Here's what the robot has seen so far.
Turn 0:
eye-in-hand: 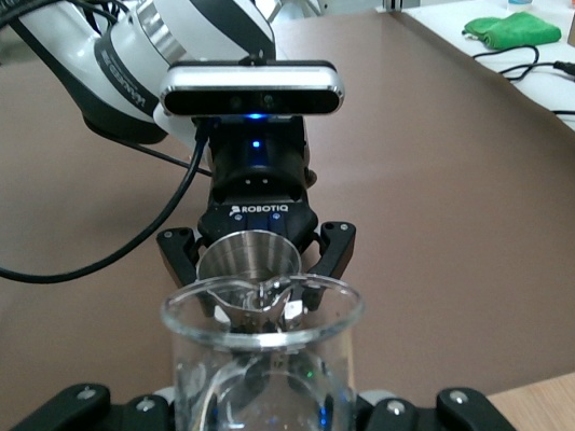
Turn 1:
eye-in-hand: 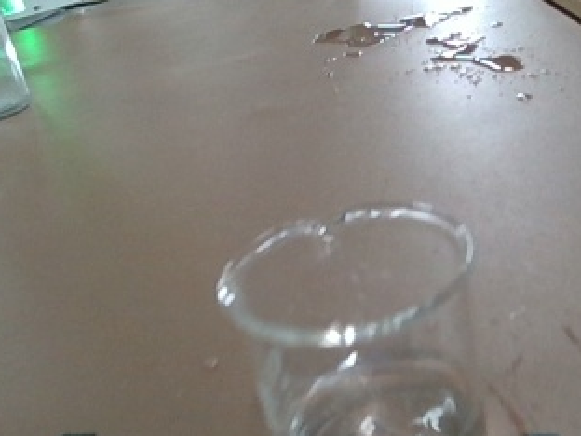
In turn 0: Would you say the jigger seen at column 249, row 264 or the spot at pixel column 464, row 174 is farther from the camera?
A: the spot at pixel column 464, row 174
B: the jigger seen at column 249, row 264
A: the spot at pixel column 464, row 174

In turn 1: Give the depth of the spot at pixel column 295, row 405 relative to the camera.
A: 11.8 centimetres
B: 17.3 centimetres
B: 17.3 centimetres

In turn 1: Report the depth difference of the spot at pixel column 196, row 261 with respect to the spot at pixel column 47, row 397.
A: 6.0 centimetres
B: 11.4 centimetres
A: 6.0 centimetres

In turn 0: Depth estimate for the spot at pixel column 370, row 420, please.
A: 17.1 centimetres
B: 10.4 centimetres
B: 10.4 centimetres

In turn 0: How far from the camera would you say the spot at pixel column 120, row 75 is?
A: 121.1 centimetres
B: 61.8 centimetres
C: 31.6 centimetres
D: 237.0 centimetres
C: 31.6 centimetres

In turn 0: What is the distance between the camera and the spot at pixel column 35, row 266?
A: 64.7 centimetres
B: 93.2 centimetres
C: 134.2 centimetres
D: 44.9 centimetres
D: 44.9 centimetres

